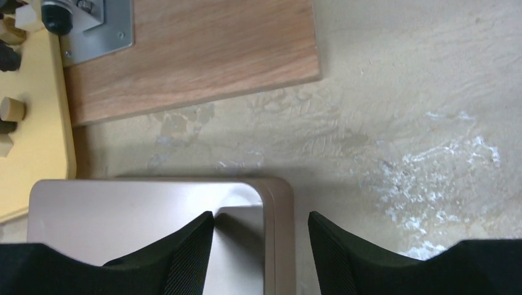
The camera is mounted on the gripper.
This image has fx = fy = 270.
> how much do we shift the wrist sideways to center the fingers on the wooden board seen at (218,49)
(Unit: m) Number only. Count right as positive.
-0.036
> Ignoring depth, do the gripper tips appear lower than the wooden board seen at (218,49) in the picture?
yes
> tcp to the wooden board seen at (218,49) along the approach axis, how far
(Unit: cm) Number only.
14.0
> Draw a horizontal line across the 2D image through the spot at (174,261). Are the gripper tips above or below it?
above
